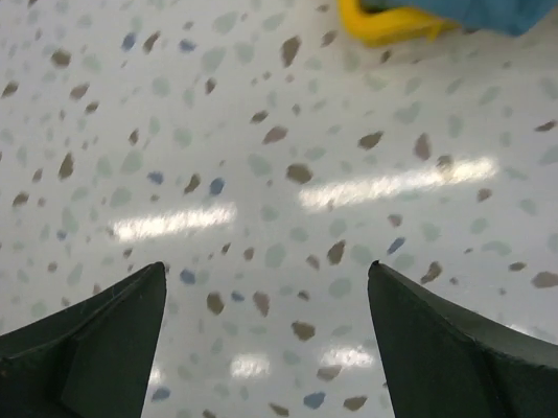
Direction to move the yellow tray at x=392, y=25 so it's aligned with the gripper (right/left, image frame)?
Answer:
left
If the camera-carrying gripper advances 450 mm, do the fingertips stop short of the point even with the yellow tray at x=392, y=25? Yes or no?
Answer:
no
